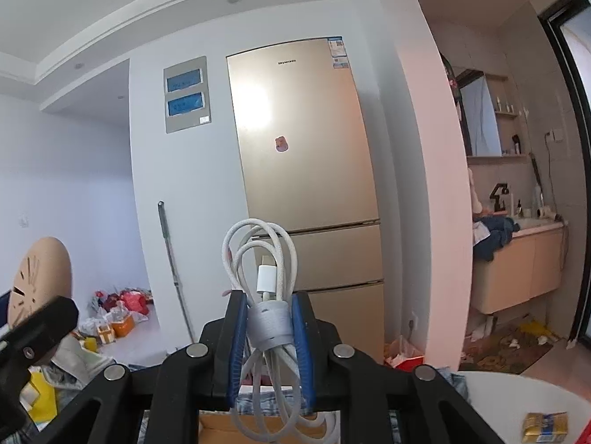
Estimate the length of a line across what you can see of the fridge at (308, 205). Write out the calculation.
True span ~ 50.9 cm
Endpoints: (249, 215), (375, 196)
Span in pixels = sqrt((375 - 249)**2 + (215 - 196)**2) = 127 px
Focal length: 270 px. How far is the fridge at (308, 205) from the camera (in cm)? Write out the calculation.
Depth = focal length * true span / span in pixels = 270 * 50.9 / 127 = 108.2 cm
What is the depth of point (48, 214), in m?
2.102
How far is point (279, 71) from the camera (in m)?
1.006
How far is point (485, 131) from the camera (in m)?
1.550
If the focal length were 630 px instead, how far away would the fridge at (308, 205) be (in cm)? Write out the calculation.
Depth = focal length * true span / span in pixels = 630 * 50.9 / 127 = 252.5 cm
